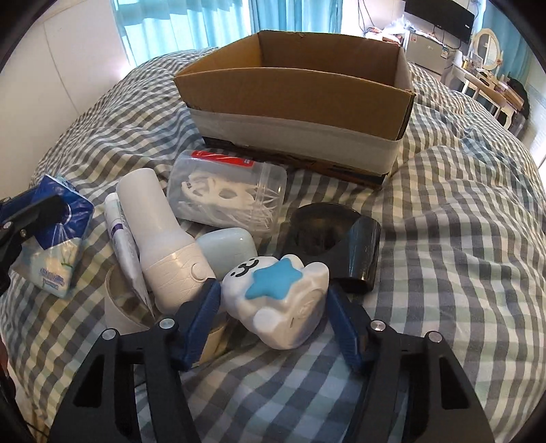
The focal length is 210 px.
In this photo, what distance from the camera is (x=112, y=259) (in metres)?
0.126

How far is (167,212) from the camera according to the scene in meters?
0.127

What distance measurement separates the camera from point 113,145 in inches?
6.97

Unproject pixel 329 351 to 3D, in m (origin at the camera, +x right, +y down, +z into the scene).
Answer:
(0.028, 0.061, 0.089)

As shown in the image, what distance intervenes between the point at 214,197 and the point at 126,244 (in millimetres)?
81

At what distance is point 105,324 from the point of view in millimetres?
99

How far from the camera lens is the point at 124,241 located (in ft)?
0.378

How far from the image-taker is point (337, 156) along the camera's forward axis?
177 mm

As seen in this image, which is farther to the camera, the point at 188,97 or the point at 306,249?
the point at 188,97

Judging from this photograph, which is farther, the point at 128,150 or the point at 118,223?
the point at 128,150

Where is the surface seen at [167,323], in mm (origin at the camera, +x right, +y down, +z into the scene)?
(-42, 38, 70)

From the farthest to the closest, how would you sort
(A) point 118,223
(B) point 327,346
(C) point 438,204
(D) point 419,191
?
(D) point 419,191 → (C) point 438,204 → (A) point 118,223 → (B) point 327,346

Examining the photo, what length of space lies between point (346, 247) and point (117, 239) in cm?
15.0

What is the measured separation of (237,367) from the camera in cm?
9.7

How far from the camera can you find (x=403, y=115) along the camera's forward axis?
111mm

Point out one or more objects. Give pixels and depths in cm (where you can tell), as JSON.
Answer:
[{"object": "blue star", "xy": [276, 293], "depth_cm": 9.4}, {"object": "white bottle", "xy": [160, 239], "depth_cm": 11.3}, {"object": "open cardboard box", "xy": [290, 89], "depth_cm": 13.4}, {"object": "pale blue case", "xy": [227, 245], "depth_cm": 14.6}, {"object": "white tape roll", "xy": [119, 307]}]

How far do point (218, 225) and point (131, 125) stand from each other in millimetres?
217

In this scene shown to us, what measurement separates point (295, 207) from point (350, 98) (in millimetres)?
109
